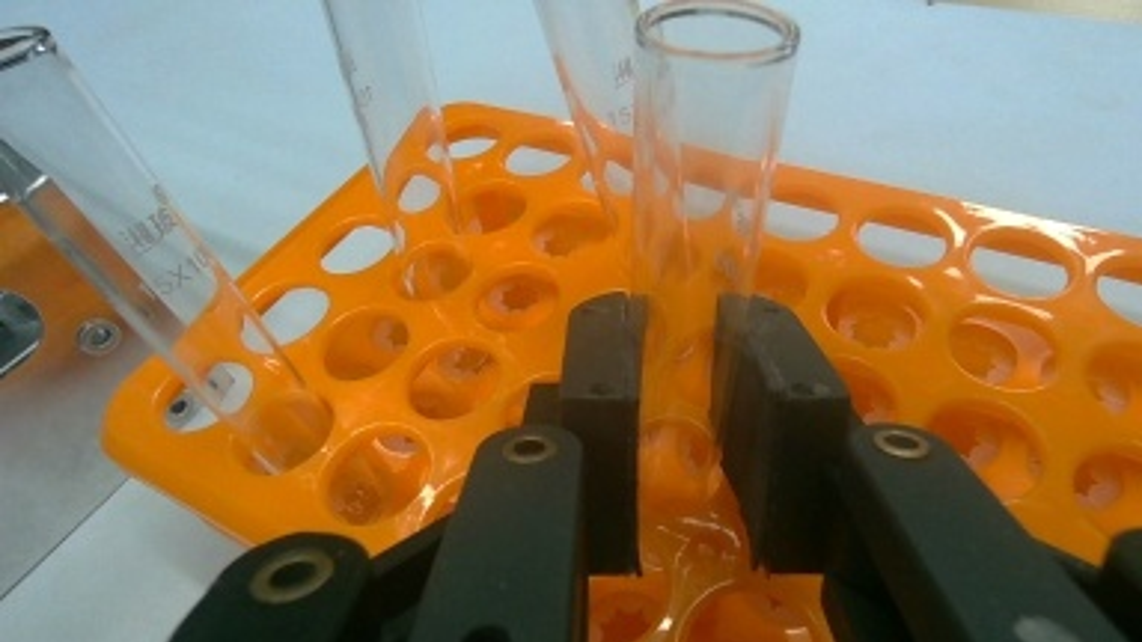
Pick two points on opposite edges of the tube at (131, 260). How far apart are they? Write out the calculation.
Actual size ≈ 1.4 cm
Edge pixels: (97, 287), (185, 221)
Size in the image = √((185 − 97)² + (287 − 221)²) = 110 px
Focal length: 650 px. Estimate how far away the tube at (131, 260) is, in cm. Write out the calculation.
Distance from the camera = focal length × actual size ÷ size in the image = 650 × 1.4 ÷ 110 = 8.3 cm
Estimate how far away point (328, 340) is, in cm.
13.3
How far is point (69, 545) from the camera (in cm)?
16.4
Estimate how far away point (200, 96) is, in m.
0.306
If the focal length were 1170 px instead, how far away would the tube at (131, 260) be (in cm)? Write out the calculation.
Distance from the camera = focal length × actual size ÷ size in the image = 1170 × 1.4 ÷ 110 = 14.9 cm
